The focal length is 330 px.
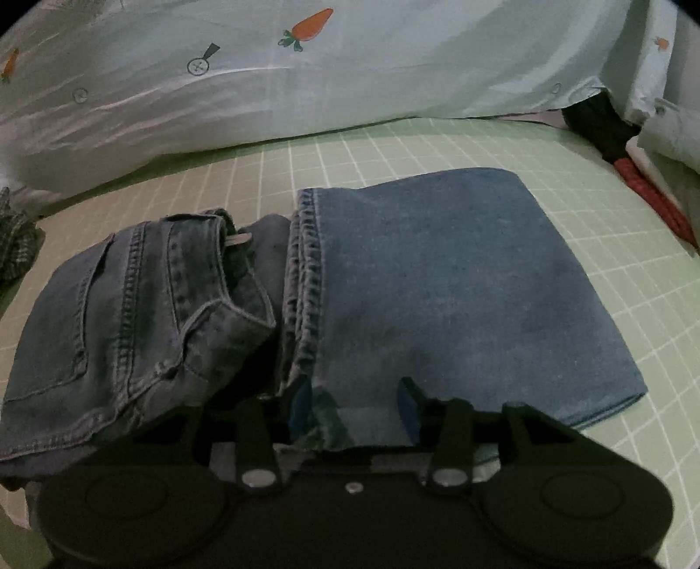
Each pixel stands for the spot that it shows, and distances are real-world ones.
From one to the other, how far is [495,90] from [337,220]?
1.349ft

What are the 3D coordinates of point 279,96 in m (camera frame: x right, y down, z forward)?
(-0.098, -0.261, 0.342)

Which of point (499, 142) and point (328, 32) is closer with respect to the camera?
point (328, 32)

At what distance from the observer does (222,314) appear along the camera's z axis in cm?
15.2

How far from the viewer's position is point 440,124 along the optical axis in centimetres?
45.9

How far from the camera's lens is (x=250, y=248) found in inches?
9.82

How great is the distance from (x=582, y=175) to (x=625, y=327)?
0.966 ft

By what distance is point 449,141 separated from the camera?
420 mm

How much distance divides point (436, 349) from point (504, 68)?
0.477 meters

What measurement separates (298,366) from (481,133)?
18.57 inches

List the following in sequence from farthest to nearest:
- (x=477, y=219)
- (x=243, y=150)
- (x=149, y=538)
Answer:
(x=243, y=150) → (x=477, y=219) → (x=149, y=538)

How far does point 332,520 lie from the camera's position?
4.5cm

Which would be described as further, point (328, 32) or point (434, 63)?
point (434, 63)

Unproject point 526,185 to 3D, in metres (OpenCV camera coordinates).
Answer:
(0.209, -0.146, 0.344)

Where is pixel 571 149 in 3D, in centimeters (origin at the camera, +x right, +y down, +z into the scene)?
(38.2, -27.6, 44.1)

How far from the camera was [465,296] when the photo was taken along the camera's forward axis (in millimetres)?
214

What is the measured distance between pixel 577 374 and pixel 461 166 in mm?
295

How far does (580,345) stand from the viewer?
18.4 centimetres

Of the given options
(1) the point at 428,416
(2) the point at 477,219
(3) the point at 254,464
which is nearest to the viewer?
(3) the point at 254,464

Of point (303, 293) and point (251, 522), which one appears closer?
point (251, 522)

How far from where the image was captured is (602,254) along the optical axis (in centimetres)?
26.6

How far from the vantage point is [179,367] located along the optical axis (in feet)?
0.482

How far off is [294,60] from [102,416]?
400 mm
